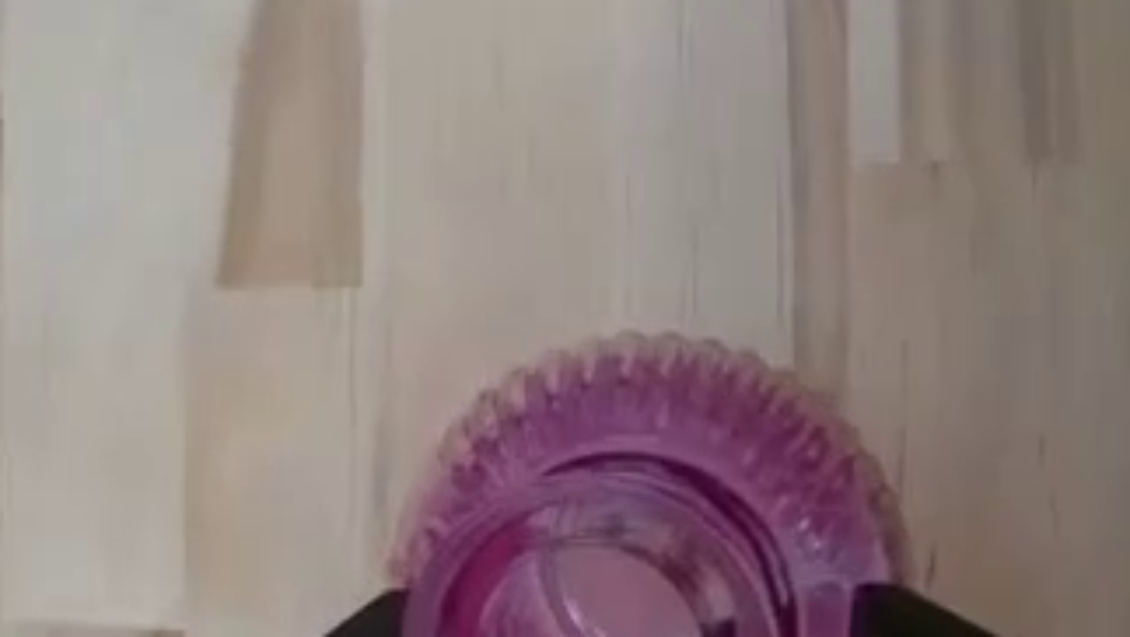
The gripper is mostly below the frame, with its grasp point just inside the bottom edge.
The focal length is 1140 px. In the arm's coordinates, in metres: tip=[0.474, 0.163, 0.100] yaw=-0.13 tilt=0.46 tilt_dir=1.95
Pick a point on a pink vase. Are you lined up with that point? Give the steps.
Pink vase: at (648, 523)
Where the gripper would land: (673, 628)
Gap right in the image ≈ -0.003 m
Gap up in the image ≈ 0.010 m
Image right, in the arm's axes = (cos(yaw), sin(yaw)) = (cos(-0.13), sin(-0.13)) = (0.992, -0.130)
Image up, in the arm's axes = (-sin(yaw), cos(yaw)) = (0.130, 0.992)
Move = gap right × image right + gap up × image up = -0.003 × (0.992, -0.130) + 0.010 × (0.130, 0.992) = (-0.002, 0.010) m
New position = tip + move = (0.474, 0.163) + (-0.002, 0.010) = (0.472, 0.173) m
Length of the move = √((-0.002)² + 0.010²) = 0.010 m
Lined up (within 0.02 m)? 0.010 < 0.02, so yes
